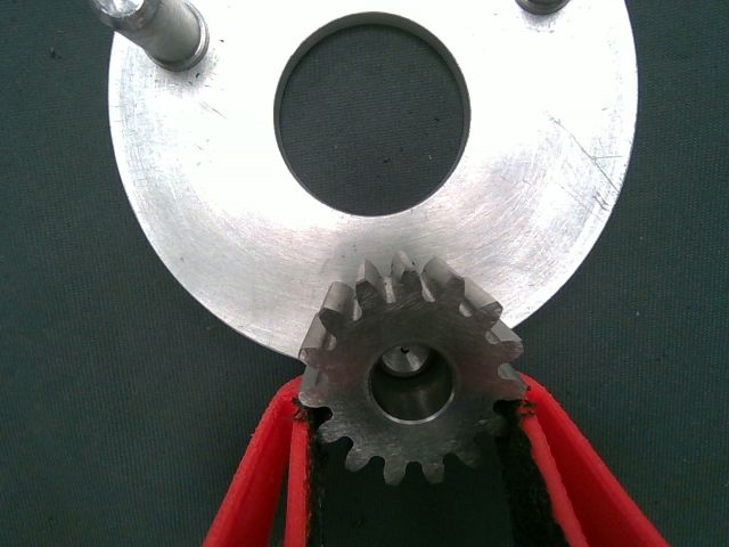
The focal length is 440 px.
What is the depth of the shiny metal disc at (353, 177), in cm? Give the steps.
Actual size ≈ 13.3 cm
Edges: (122, 177), (622, 177)
Apparent size = 622 - 122 = 500 px
Distance from the camera = focal length * actual size / apparent size = 440 * 13.3 / 500 = 11.7 cm
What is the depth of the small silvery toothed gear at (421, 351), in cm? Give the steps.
Actual size ≈ 3.9 cm
Edges: (347, 454), (472, 282)
Apparent size = sqrt((472 - 347)^2 + (454 - 282)^2) = 213 px
Distance from the camera = focal length * actual size / apparent size = 440 * 3.9 / 213 = 8.1 cm
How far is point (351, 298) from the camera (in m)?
0.09
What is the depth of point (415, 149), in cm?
12.1
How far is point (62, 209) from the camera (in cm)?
12.4
